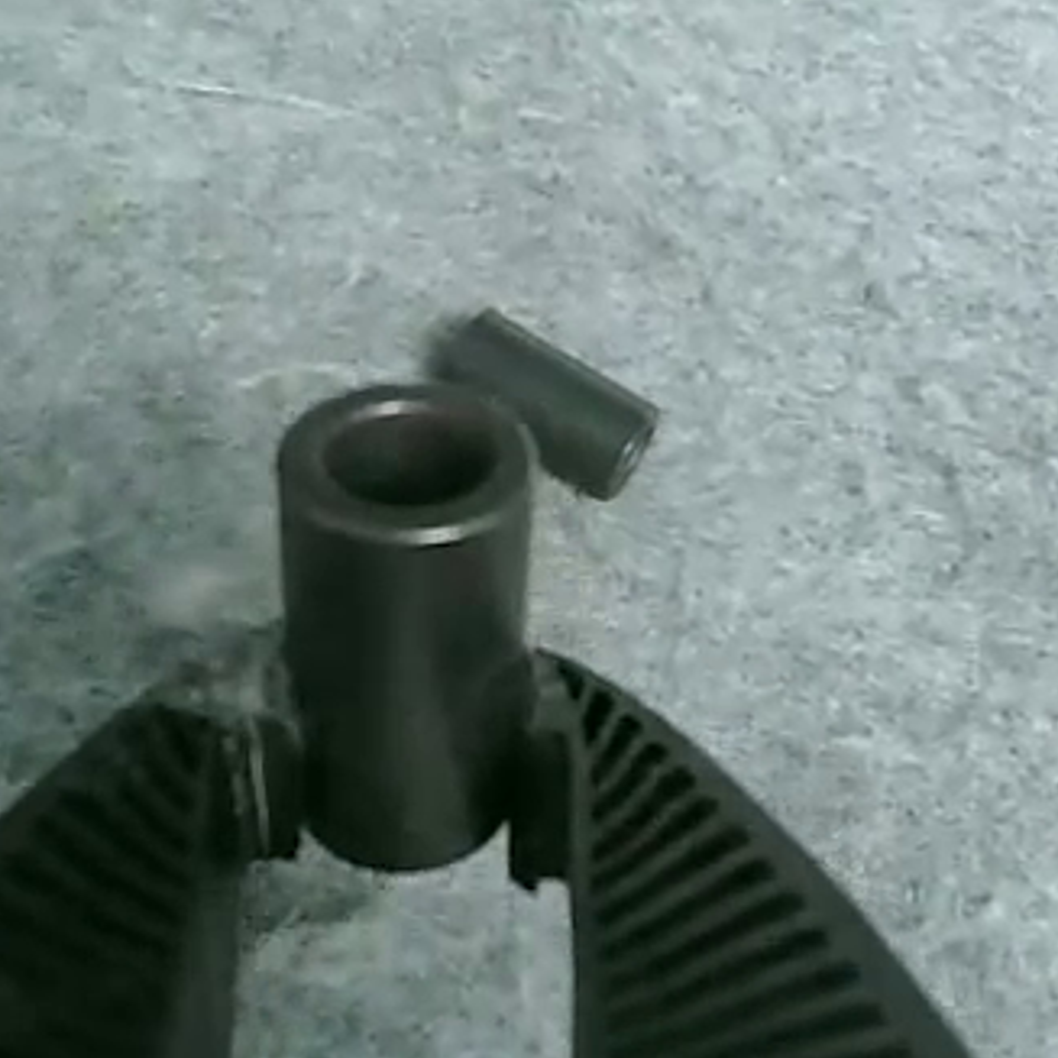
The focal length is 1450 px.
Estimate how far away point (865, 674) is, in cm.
23.0
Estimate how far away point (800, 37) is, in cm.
32.8
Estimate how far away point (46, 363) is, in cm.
23.9
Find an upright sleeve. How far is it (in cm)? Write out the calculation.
Location: (402, 561)
Endpoints: (283, 626), (525, 626)
Apparent size = 525 - 283 = 242 px
Physical size ≈ 1.7 cm
Depth = focal length · physical size / apparent size = 1450 · 1.7 / 242 = 10.2 cm
